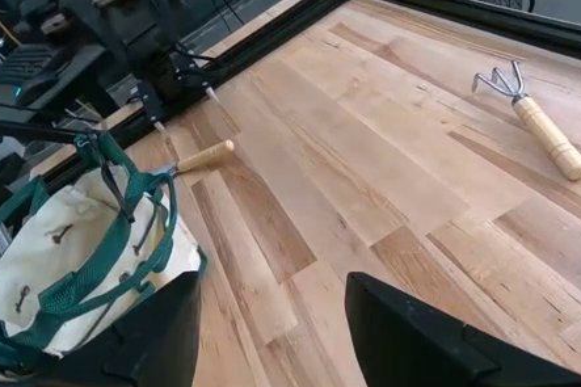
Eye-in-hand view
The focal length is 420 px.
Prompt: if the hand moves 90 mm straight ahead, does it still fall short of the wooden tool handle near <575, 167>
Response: yes

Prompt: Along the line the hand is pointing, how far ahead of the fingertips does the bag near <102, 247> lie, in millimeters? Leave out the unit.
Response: 196

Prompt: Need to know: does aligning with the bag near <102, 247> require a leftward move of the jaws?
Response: yes

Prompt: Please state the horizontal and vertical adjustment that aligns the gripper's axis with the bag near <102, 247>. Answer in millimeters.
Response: 115 to the left, then 80 down

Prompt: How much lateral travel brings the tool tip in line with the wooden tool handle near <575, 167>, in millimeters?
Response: 250 to the right

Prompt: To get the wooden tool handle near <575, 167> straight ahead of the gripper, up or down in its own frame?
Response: down

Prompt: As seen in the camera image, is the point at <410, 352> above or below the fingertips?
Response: below

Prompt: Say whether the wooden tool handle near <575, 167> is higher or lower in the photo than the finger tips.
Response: higher

